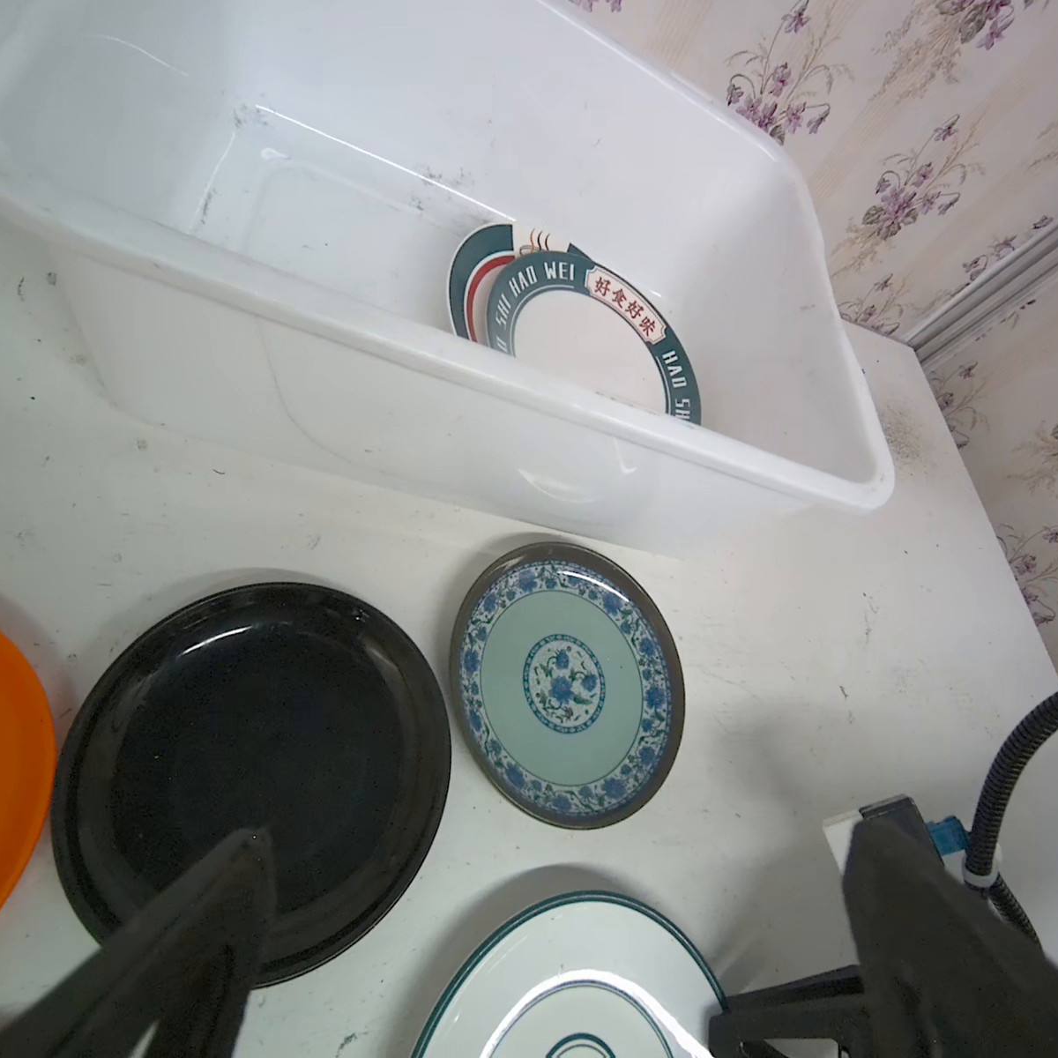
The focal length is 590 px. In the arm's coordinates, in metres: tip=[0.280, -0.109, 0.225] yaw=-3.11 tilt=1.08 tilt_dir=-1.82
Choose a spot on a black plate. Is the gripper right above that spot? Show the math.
Black plate: pixel (253, 732)
Going straight down, the gripper lands at: (348, 885)
Gap right in the image ≈ -0.050 m
Gap up in the image ≈ 0.055 m
Image right, in the arm's axes = (cos(yaw), sin(yaw)) = (cos(-3.11), sin(-3.11)) = (-1.000, -0.032)
Image up, in the arm's axes = (-sin(yaw), cos(yaw)) = (0.032, -1.000)
Move = gap right · image right + gap up · image up = -0.050 · (-1.000, -0.032) + 0.055 · (0.032, -1.000) = (0.052, -0.053) m
New position = tip + move = (0.280, -0.109) + (0.052, -0.053) = (0.332, -0.162) m
Length of the move = √(0.052² + (-0.053)²) = 0.074 m
Lined up (within 0.02 m)? 0.074 ≥ 0.02, so no
